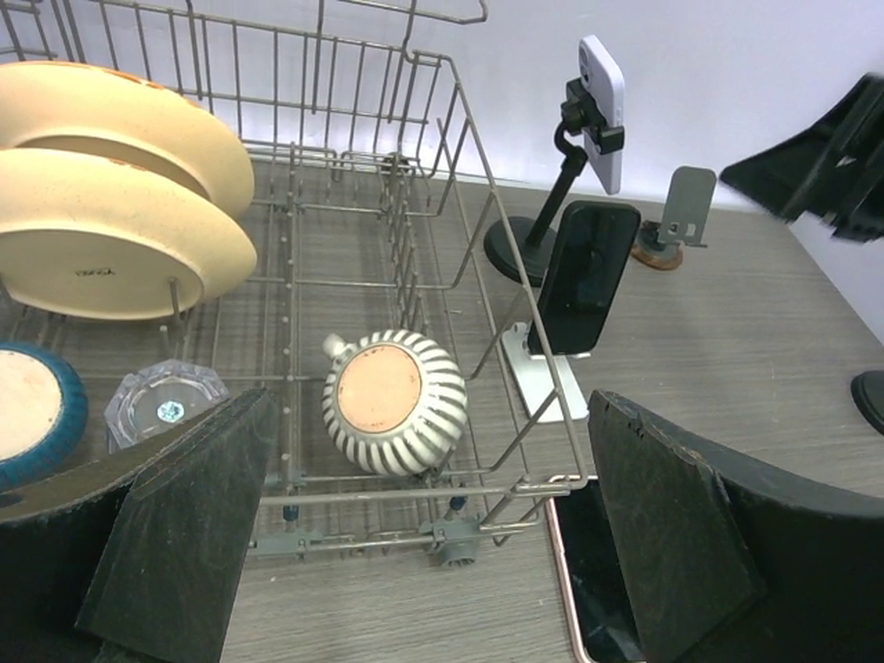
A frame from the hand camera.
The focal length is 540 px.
### If this photo were cut into a left photo and a right photo, which one, left or right, would the plate at pixel x=100, y=235 mostly fit into?
Left.

### If the phone at pixel x=602, y=629 had to be moved to sit on the centre marker, should it go left or right?
Left.

